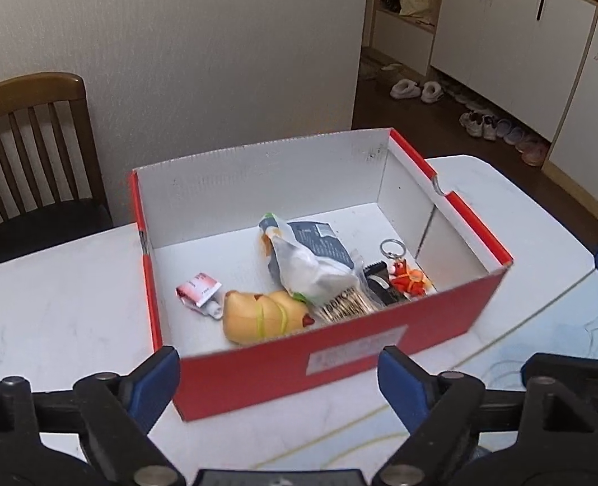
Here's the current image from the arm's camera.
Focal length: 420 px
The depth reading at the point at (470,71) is 223.7 centimetres.
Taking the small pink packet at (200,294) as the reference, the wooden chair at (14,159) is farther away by 50.2 centimetres.
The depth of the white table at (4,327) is 35.6 centimetres.
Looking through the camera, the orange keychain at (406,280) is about 41.9 centimetres away.
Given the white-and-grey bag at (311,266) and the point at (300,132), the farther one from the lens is the point at (300,132).
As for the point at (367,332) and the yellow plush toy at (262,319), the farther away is the yellow plush toy at (262,319).
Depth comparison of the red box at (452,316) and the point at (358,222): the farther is the point at (358,222).
